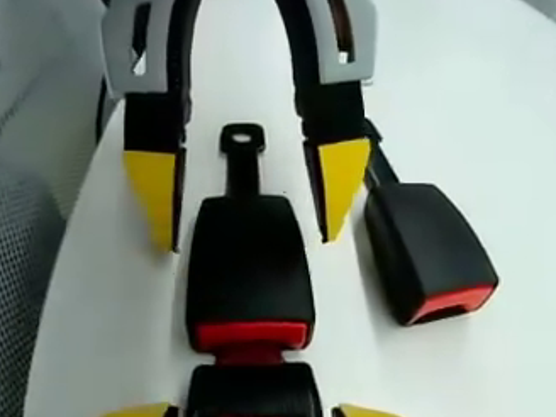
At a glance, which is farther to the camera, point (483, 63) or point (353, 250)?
point (483, 63)

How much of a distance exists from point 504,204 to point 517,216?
1.4cm

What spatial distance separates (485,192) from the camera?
24.0 cm

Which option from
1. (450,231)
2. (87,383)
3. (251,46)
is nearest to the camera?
(87,383)

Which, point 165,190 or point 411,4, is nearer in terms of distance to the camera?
point 165,190

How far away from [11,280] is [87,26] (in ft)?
0.79

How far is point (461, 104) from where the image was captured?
320 mm

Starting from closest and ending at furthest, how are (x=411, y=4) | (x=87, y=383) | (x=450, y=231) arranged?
(x=87, y=383)
(x=450, y=231)
(x=411, y=4)

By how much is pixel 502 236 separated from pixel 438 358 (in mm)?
108

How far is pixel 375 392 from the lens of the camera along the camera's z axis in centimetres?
14.7

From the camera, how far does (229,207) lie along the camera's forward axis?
17.5 cm

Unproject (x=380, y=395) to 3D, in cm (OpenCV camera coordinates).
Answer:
(4.9, 8.5, 14.6)

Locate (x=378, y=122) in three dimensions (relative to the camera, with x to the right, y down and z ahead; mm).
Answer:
(82, -69, 277)

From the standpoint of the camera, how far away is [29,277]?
0.19 metres

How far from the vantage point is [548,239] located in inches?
8.56

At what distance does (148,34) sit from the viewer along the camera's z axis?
115mm

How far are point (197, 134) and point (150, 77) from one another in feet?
0.42

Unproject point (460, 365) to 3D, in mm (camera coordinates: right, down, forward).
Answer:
(96, 78, 157)

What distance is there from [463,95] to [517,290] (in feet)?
0.74

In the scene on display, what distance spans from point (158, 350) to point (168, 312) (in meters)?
0.02

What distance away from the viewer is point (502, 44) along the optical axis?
0.49 m

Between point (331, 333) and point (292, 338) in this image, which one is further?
point (331, 333)

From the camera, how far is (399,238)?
16.8 cm
